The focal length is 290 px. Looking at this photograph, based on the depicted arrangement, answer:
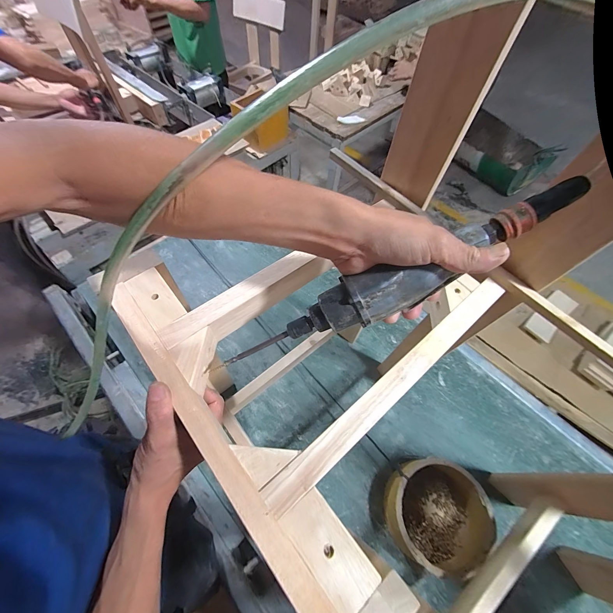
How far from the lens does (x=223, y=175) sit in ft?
0.758

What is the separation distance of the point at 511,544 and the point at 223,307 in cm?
68.5

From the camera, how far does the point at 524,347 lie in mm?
1506

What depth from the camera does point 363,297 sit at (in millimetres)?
264

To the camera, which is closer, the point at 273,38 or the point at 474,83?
the point at 474,83

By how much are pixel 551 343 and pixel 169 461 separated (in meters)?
1.861

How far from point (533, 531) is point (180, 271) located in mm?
1159

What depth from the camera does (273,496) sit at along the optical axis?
24.9cm

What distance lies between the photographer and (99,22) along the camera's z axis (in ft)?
5.400

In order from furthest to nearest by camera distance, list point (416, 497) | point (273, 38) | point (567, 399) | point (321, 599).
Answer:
1. point (273, 38)
2. point (567, 399)
3. point (416, 497)
4. point (321, 599)

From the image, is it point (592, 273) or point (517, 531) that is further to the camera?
point (592, 273)

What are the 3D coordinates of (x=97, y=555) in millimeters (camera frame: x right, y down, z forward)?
(-202, 240, 279)

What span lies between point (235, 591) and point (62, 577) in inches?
21.52

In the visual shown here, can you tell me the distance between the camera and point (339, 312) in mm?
274

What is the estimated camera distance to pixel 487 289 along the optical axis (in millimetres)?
380

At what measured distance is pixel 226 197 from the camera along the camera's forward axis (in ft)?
0.754

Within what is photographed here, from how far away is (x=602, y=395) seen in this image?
4.516ft

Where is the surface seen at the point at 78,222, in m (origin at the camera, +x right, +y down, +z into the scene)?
(-0.792, -0.291, 1.004)

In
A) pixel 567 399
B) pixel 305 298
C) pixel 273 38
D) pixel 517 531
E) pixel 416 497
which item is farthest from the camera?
pixel 273 38

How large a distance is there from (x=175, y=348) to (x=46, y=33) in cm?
234.5

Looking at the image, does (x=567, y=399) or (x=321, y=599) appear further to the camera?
(x=567, y=399)

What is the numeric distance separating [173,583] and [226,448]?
317mm

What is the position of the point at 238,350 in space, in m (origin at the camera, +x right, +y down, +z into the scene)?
(-0.214, 0.138, 0.911)
